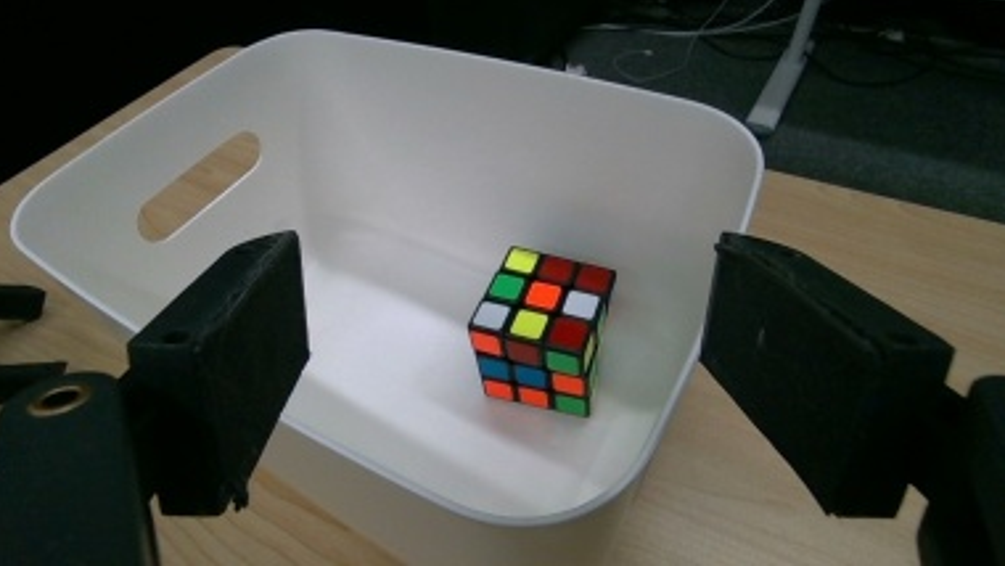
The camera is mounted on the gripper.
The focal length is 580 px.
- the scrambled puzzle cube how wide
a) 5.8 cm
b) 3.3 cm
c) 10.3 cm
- a)
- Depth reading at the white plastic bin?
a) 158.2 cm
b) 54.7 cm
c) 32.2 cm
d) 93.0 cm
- c)
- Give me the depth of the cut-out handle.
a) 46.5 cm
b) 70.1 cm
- a)
